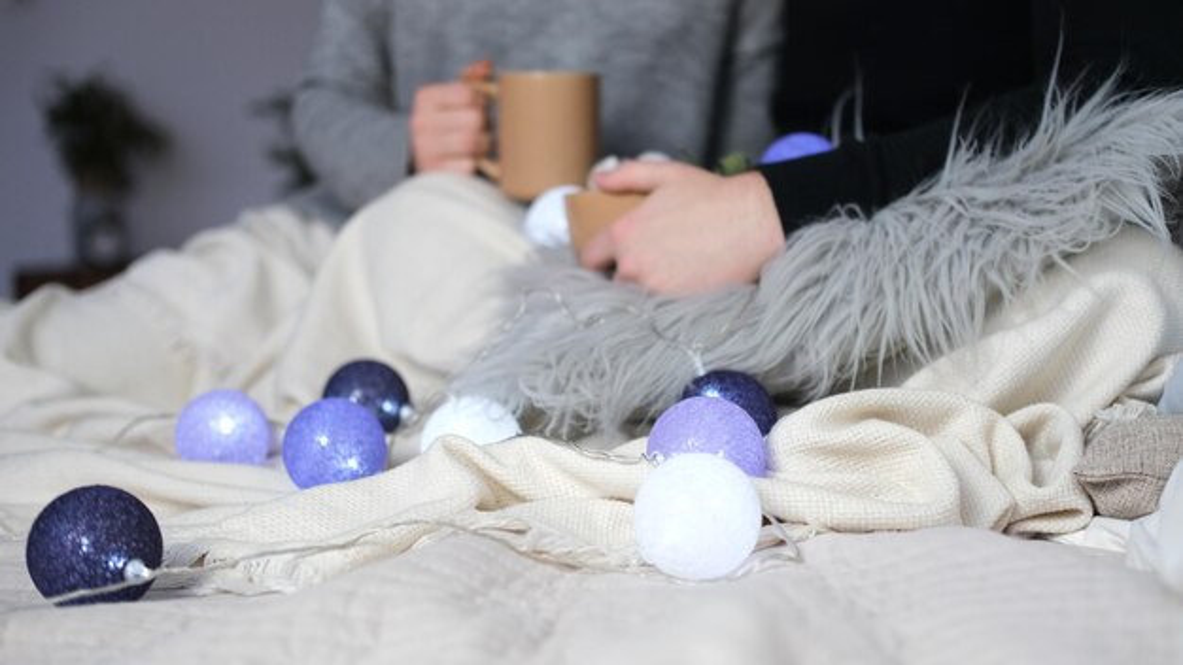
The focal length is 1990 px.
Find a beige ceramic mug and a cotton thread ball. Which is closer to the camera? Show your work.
Beige ceramic mug: at (543, 131), depth ≈ 144.4 cm
Cotton thread ball: at (93, 545), depth ≈ 97.4 cm
Comparison: 97.4 < 144.4
Answer: cotton thread ball
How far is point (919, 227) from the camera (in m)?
1.165
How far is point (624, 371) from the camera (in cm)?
117.7
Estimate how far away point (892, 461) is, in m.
1.062
